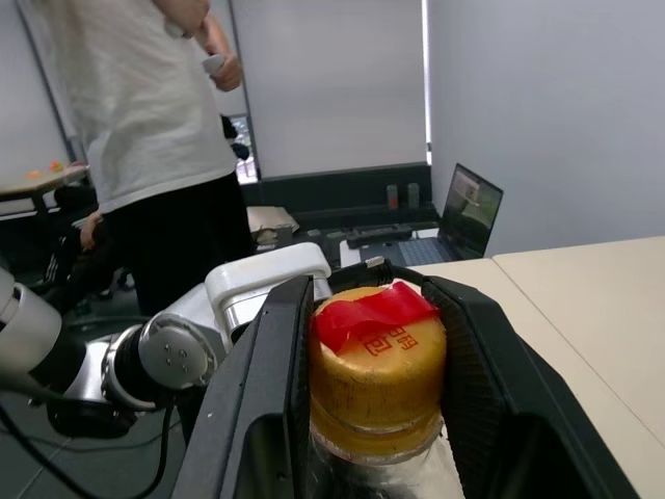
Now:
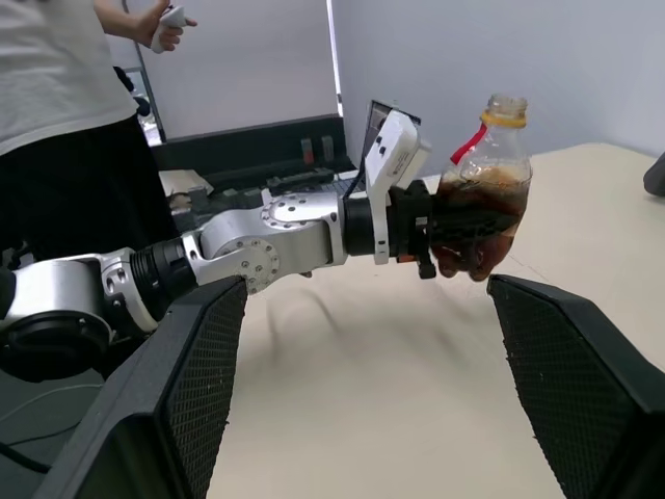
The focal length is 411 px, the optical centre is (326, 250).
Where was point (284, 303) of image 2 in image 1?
hidden
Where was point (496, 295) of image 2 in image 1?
on the gripper
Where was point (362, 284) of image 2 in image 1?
hidden
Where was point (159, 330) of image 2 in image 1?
on the gripper
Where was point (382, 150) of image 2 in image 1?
moved
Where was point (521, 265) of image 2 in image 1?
[589, 377]
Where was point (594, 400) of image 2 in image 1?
on the gripper
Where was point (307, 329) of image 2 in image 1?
hidden
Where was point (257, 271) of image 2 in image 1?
hidden
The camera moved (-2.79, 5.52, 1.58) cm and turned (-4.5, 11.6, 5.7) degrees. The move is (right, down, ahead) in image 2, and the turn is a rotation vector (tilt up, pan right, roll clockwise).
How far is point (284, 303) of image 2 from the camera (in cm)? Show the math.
Same point in image 1: hidden, so can't triangulate
Depth ≈ 45.0 cm
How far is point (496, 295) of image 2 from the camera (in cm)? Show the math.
Same point in image 1: it moves with the camera, so can't triangulate
Depth ≈ 10.4 cm
